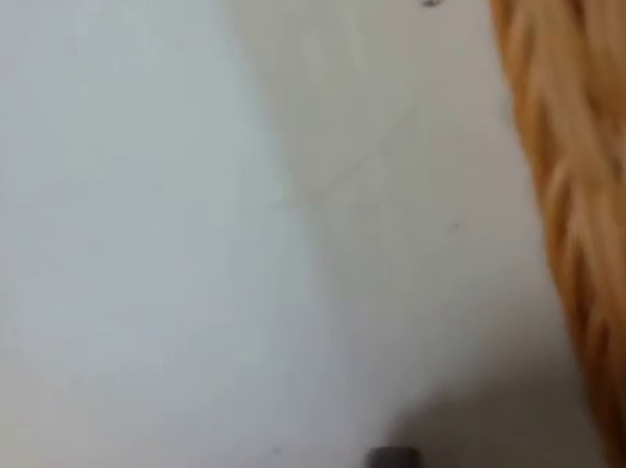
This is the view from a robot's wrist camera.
The estimated depth of the surface at (278,203) from the camera is 118 mm.
The estimated depth of the surface at (164,176) from the camera is 117 mm.
The estimated depth of the surface at (262,246) from the camera is 118 mm.
The estimated depth of the surface at (287,306) from the camera is 118 mm.
The estimated depth of the surface at (140,146) from the camera is 116 mm.
The estimated depth of the surface at (9,43) from the camera is 113 mm.
From the lens, the surface at (202,355) is about 118 mm away.
A string stretched from the surface at (287,306) to the surface at (278,203) would measure 13 mm.
